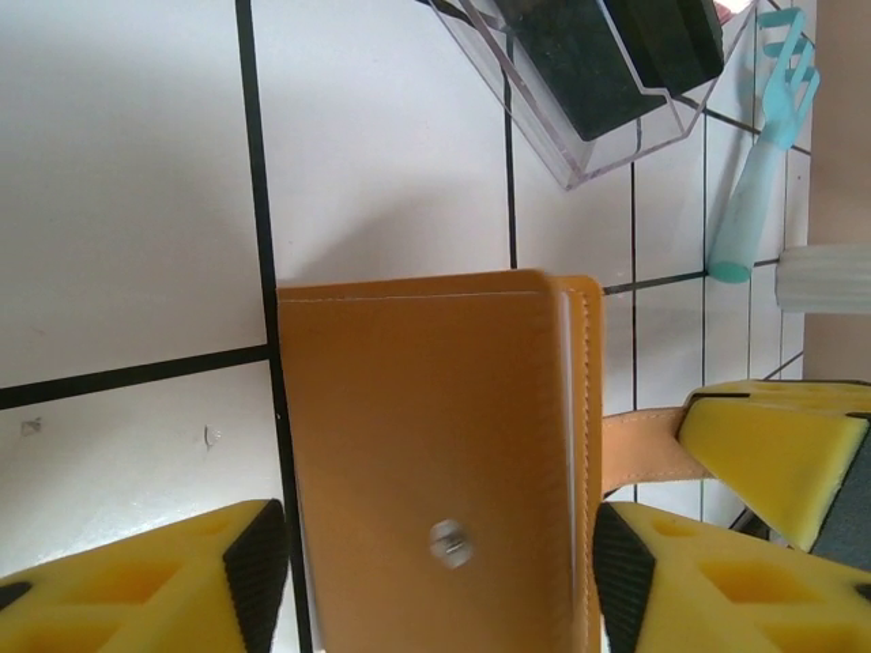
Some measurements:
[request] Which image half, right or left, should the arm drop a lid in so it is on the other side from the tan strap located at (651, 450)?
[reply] left
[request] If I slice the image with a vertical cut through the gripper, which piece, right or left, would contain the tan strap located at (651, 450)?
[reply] right
